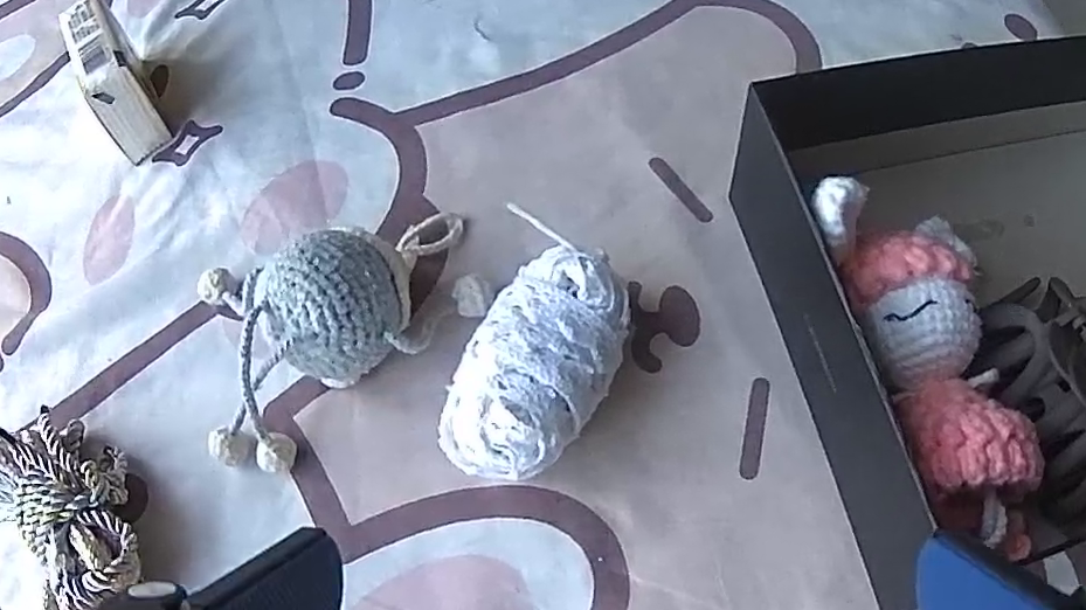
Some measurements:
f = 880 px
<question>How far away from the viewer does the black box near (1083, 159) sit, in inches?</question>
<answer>14.1 in.</answer>
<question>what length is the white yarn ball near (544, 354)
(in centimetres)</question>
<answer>8.1 cm.</answer>
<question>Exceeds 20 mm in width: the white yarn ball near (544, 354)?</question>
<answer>Yes.</answer>
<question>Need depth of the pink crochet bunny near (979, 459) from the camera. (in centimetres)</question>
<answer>23.9 cm.</answer>
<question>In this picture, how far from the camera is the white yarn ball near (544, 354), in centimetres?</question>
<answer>27.3 cm.</answer>
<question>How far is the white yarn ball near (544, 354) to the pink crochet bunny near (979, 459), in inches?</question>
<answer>5.4 in.</answer>
